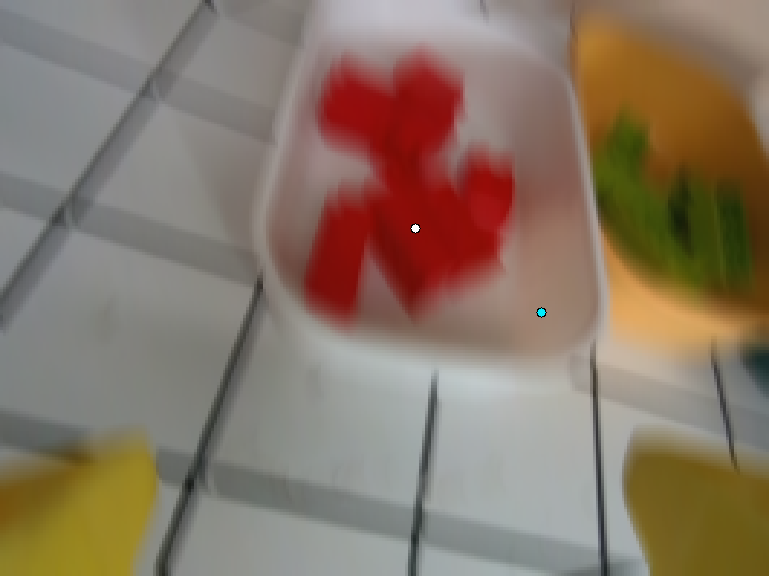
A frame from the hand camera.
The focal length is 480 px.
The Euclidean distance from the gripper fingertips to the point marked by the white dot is 6.6 inches.
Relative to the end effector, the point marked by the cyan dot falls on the right.
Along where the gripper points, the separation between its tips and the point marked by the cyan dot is 6.1 inches.
